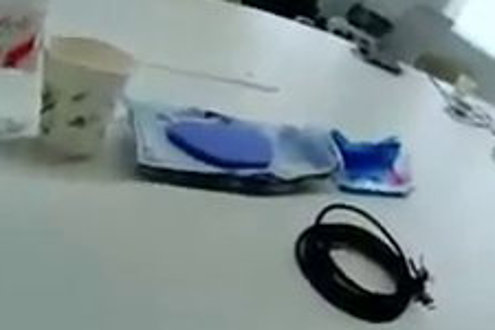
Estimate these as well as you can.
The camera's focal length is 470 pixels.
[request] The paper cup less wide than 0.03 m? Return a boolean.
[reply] False
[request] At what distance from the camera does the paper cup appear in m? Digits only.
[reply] 0.326
